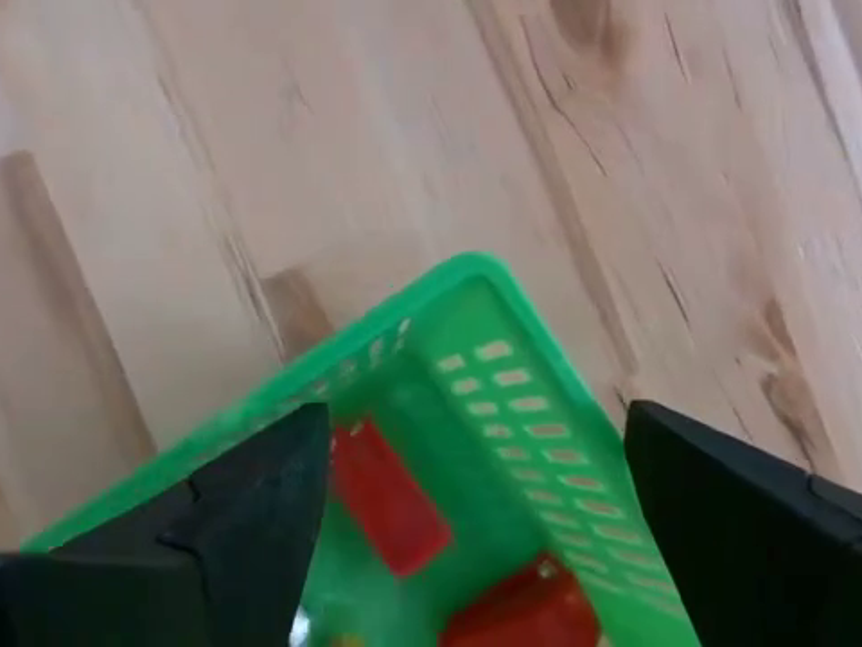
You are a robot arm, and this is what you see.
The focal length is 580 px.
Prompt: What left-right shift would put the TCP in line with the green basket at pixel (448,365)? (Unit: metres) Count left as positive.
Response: +0.007

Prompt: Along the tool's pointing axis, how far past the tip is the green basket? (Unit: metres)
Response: 0.038

